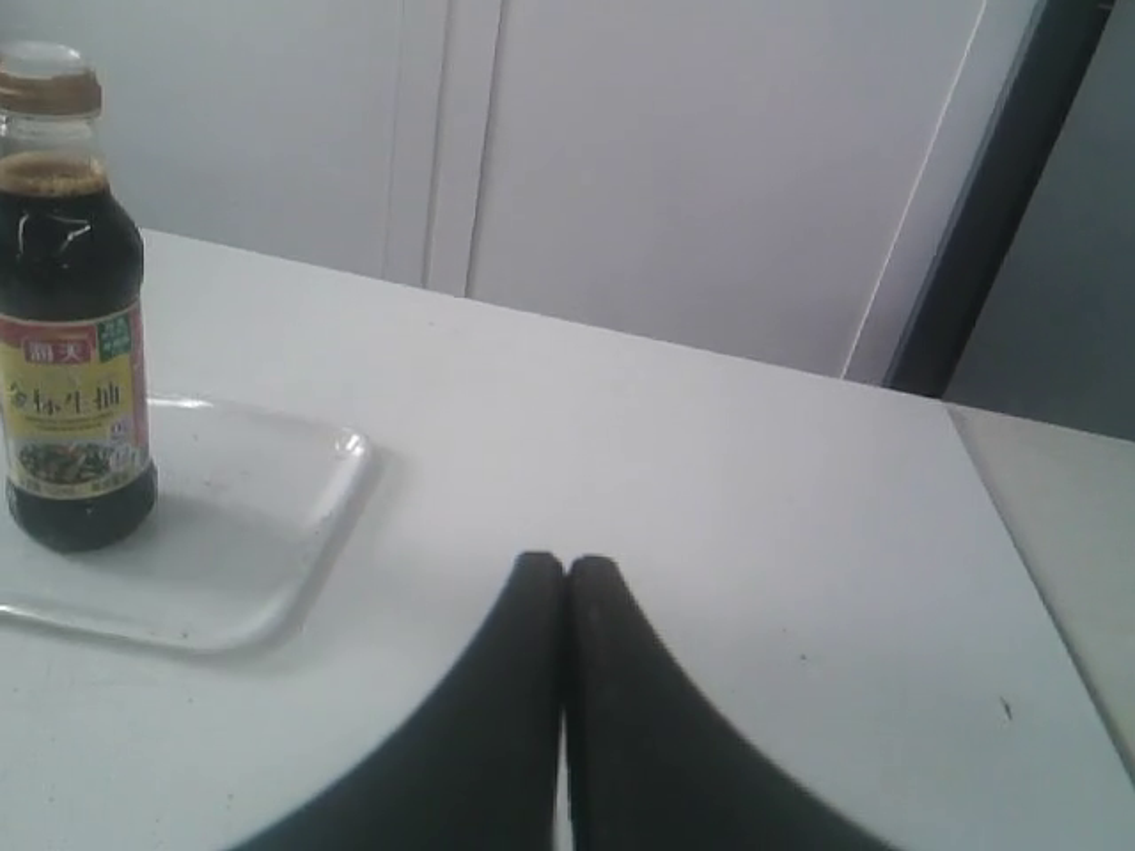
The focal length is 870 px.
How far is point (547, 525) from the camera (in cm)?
51.7
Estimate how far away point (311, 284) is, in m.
0.765
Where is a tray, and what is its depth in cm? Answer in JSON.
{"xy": [261, 491], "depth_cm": 50.5}
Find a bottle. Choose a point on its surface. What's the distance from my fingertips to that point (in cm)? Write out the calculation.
Where the fingertips would meet: at (561, 618), depth ≈ 12.0 cm
Bottle: at (73, 364), depth ≈ 39.0 cm
Forward = object depth - fingertip depth = 39.0 - 12.0 = 27.0 cm
Right of the fingertips ≈ -21.6 cm
Down from the fingertips ≈ -4.2 cm
Distance = sqrt(forward^2 + right^2 + down^2) = sqrt(27.0^2 + (-21.6)^2 + (-4.2)^2) = 34.8 cm
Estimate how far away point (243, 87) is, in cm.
108.0
